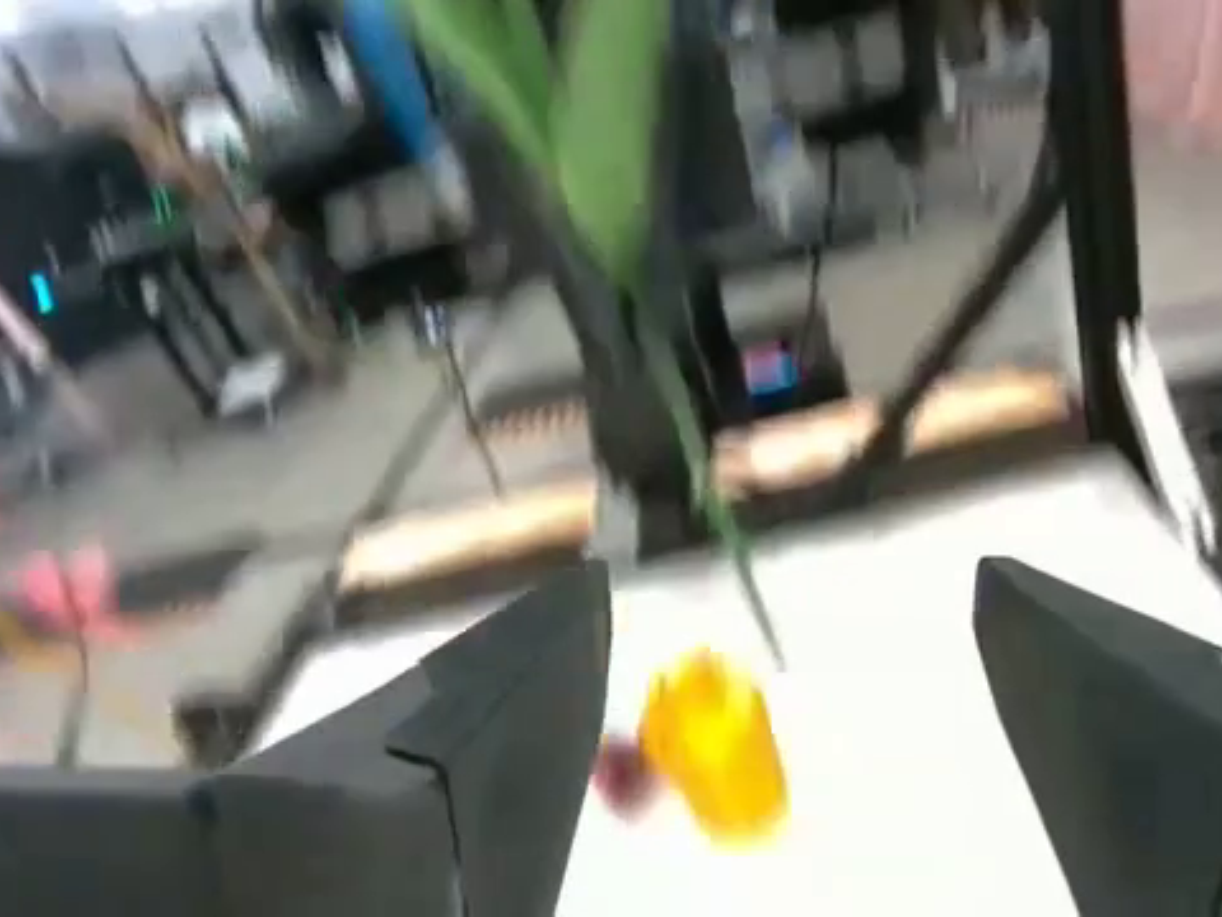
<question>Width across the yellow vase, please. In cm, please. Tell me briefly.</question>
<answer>Around 6.4 centimetres, I'd say.</answer>
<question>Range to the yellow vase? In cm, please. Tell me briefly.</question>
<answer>Somewhere near 43.5 centimetres.</answer>
